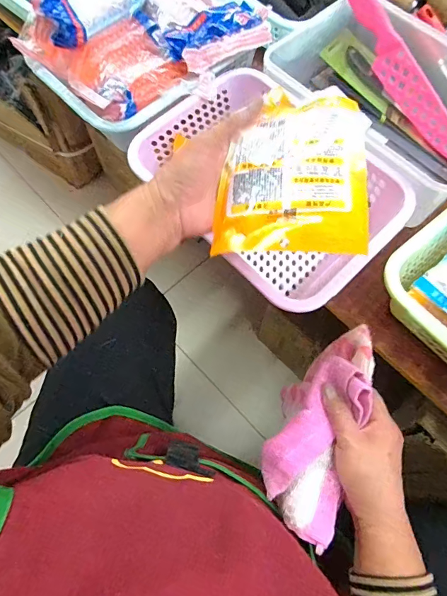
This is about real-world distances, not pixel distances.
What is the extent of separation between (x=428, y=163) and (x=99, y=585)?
62.2 centimetres

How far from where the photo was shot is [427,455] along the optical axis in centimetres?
59.3

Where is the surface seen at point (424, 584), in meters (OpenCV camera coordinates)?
(0.169, 0.241, 0.336)

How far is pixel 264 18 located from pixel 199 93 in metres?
0.144

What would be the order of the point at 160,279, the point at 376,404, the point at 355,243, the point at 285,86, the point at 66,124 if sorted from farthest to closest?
the point at 160,279
the point at 66,124
the point at 285,86
the point at 376,404
the point at 355,243

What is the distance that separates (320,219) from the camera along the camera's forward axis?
0.346 meters

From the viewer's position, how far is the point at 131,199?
0.341 m

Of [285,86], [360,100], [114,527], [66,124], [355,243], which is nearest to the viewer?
[114,527]

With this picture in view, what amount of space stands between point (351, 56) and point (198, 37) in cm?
24.0

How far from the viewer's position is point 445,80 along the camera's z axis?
58.4 cm

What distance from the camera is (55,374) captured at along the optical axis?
1.618ft

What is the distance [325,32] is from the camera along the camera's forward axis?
1.912ft

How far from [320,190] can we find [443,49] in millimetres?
403

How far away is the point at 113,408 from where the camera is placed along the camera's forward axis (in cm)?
45.7

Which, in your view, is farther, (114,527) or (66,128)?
(66,128)

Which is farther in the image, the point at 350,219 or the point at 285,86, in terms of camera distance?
the point at 285,86

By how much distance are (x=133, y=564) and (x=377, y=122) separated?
0.631m

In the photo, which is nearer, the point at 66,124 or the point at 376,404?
the point at 376,404

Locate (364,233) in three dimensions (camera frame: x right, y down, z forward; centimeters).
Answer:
(11.9, -5.4, 33.5)

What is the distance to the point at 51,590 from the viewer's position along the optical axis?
6.53 inches

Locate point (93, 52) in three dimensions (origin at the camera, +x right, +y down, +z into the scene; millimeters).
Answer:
(-162, -306, 498)

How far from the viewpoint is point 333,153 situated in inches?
14.40

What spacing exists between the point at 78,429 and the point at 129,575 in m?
0.284
